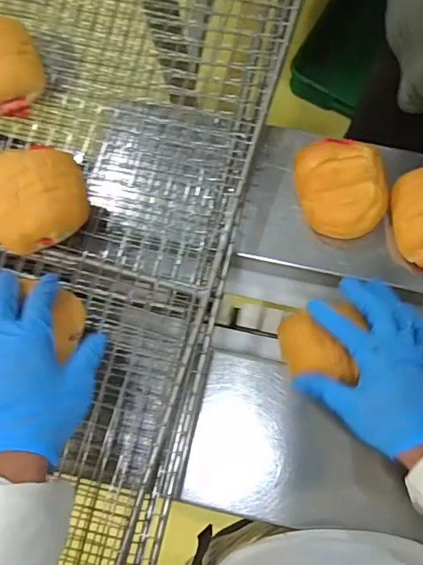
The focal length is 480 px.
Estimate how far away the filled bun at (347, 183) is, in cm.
48.8
